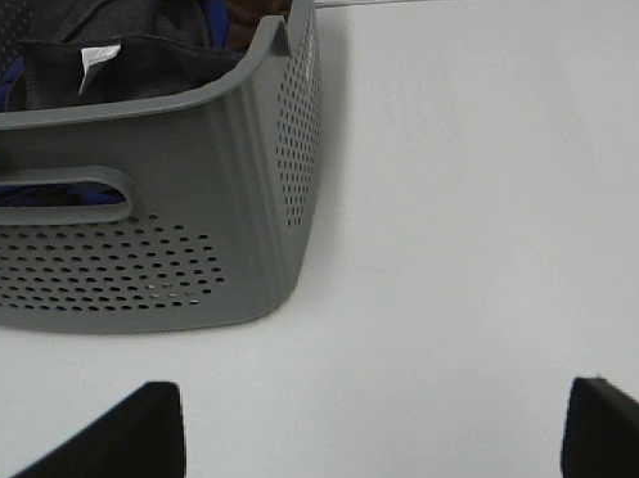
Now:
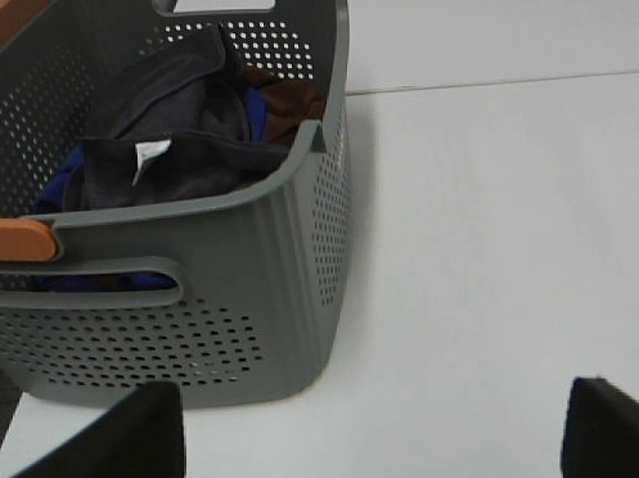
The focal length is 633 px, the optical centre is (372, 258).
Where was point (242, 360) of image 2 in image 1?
[202, 282]
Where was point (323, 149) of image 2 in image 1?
[287, 52]
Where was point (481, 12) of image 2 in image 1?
out of view
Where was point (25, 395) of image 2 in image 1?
out of view
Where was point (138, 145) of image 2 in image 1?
[84, 50]
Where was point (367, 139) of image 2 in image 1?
[338, 55]
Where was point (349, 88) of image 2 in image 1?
out of view
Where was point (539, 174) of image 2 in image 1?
[520, 94]
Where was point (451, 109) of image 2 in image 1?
[429, 24]
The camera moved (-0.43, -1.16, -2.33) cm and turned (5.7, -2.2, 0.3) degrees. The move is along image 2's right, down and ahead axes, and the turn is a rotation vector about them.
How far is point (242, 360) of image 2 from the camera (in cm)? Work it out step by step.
Match in image 1: (202, 282)
Lens distortion: small
Without the rotation = (202, 282) rotated by (-5.7, 2.2, -0.3) degrees = (227, 346)
Disparity in x = 227 − 242 = -15 px
Pixels from centre = 227 − 372 = -145 px
Depth = (focal length × move right − pixels from centre × move ahead) ÷ disparity = (633 × (-0.43) − (-145) × (-2.33)) ÷ (-15) = (-272.19 − 337.85) ÷ (-15) = -610.04 ÷ (-15) = 40.7 cm
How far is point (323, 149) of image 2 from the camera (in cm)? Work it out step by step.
Match in image 1: (287, 52)
Lens distortion: small
Without the rotation = (287, 52) rotated by (-5.7, 2.2, -0.3) degrees = (313, 121)
Disparity in y = 121 − 149 = -28 px
Pixels from centre = 121 − 258 = -137 px
Depth = (focal length × move down − pixels from centre × move ahead) ÷ disparity = (633 × (-1.16) − (-137) × (-2.33)) ÷ (-28) = (-734.28 − 319.21) ÷ (-28) = -1053.49 ÷ (-28) = 37.6 cm
